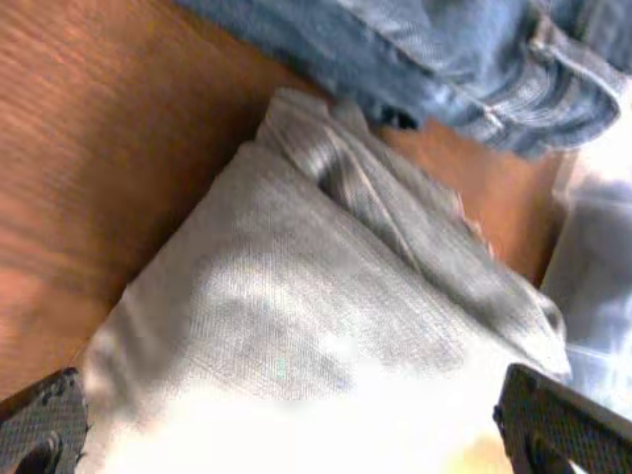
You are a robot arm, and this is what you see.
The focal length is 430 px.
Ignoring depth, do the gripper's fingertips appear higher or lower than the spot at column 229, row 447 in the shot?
higher

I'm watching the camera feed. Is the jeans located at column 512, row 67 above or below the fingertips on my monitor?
above

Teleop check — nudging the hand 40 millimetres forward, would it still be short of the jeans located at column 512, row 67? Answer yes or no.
yes

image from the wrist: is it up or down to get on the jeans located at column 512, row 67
up

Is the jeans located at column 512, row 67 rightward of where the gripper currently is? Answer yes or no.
yes

